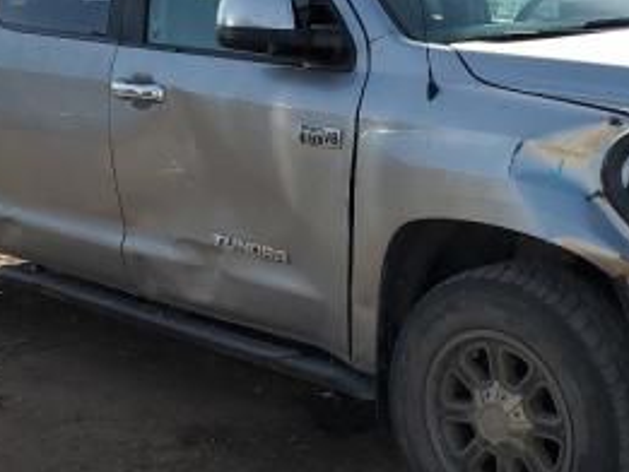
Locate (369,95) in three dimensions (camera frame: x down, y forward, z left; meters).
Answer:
(-0.42, 3.86, -0.17)

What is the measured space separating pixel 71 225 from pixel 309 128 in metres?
1.49

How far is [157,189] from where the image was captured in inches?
183

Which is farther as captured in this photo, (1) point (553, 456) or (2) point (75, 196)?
(2) point (75, 196)

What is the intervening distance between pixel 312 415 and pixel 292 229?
1.10 m

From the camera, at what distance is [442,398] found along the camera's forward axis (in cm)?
379

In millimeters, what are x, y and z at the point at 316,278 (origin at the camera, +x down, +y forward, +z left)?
(134, 4125, -9)

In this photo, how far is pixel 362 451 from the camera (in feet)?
15.2

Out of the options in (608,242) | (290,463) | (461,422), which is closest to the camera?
(608,242)

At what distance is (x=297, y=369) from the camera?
13.9 ft

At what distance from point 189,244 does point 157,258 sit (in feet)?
0.66

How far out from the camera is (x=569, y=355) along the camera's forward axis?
132 inches

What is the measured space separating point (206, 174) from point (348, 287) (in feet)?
2.37

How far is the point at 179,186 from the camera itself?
14.9 feet

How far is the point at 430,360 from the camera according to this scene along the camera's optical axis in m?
3.77

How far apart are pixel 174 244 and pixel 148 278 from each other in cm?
25

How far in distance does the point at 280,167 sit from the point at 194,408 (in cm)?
139

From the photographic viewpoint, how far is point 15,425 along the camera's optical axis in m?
5.11

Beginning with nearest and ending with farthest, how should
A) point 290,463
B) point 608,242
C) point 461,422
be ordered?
point 608,242, point 461,422, point 290,463

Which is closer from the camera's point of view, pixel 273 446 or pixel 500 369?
pixel 500 369

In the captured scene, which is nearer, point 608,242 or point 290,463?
point 608,242

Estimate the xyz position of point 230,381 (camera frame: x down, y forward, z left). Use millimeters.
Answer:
(604, 5422, 345)

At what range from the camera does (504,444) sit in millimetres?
3649
